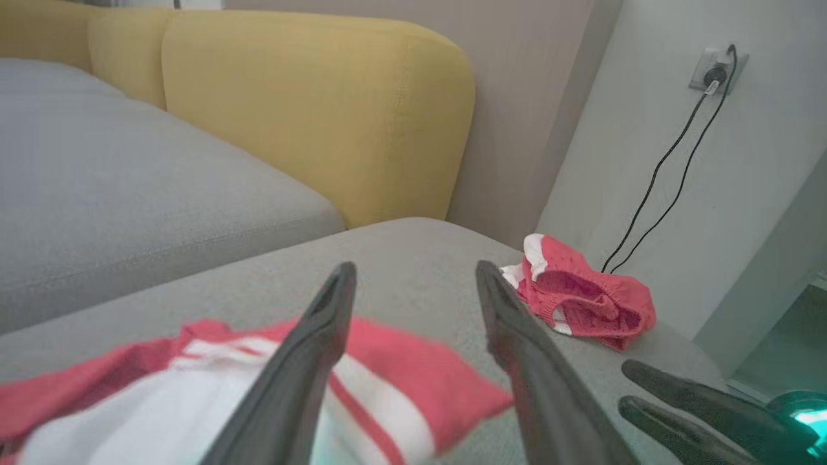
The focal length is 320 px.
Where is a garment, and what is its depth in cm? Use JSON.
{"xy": [592, 304], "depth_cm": 29.1}
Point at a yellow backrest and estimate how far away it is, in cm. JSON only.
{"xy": [334, 92], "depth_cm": 59.3}
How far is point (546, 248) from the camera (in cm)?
35.5
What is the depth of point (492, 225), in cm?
77.6
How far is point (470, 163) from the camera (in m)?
0.76
